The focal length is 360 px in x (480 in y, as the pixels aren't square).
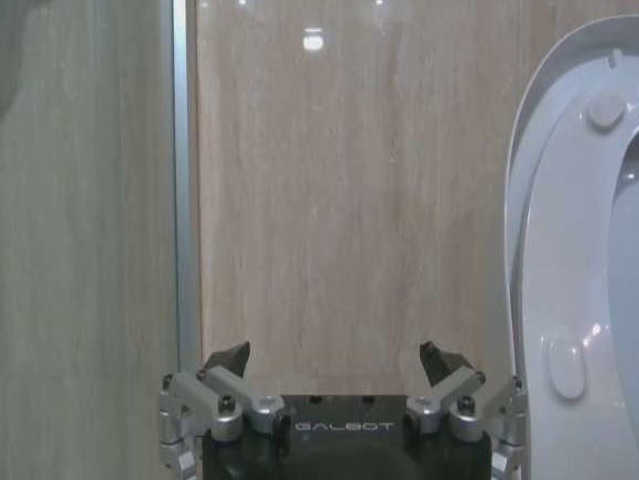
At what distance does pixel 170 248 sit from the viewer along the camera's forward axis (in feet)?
1.981

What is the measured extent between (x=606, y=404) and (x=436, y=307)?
31.6 cm

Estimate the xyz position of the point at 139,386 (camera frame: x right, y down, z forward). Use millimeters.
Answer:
(-305, 185, 601)

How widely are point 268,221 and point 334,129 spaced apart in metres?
0.168

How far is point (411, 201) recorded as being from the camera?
0.622 meters

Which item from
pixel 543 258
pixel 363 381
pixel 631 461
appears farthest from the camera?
pixel 363 381

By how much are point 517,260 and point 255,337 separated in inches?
16.70

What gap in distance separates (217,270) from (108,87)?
312 mm

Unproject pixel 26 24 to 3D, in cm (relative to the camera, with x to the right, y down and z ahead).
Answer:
(-53.2, -29.3, 65.0)

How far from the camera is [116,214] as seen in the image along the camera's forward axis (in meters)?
0.635

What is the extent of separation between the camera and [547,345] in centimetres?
32.0

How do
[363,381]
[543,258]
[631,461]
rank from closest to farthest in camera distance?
[631,461], [543,258], [363,381]

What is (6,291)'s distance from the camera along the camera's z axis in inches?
25.23

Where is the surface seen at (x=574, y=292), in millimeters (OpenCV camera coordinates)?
(237, 37, 330)

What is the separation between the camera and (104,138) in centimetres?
63.2

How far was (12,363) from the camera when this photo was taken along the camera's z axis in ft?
2.087

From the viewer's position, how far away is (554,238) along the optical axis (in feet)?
1.133

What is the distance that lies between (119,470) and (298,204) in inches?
18.08

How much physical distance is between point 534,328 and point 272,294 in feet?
1.335

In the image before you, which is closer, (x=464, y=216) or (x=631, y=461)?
(x=631, y=461)

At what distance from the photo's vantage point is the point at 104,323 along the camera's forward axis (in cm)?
63.5

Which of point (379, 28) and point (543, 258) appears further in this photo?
point (379, 28)

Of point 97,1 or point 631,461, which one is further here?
point 97,1
